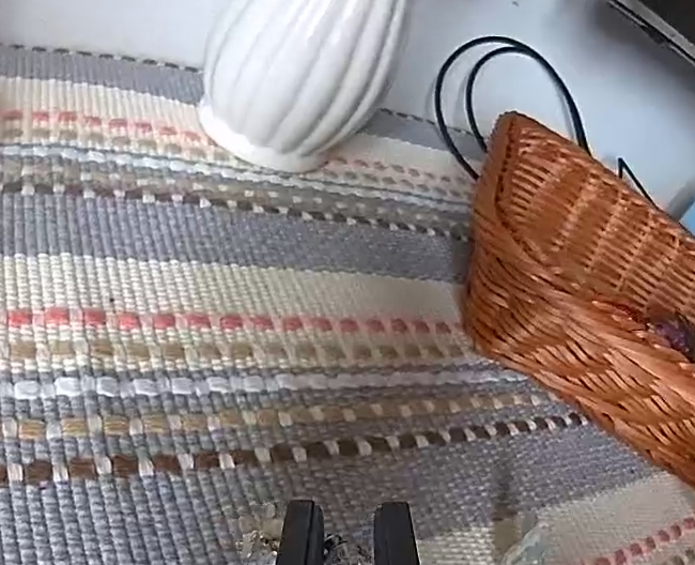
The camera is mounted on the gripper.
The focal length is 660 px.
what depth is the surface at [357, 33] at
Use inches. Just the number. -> 11.1
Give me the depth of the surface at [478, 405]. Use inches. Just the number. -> 10.5
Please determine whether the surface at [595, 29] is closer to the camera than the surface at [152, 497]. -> No
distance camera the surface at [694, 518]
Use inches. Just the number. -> 10.9
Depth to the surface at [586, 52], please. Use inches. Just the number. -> 19.6
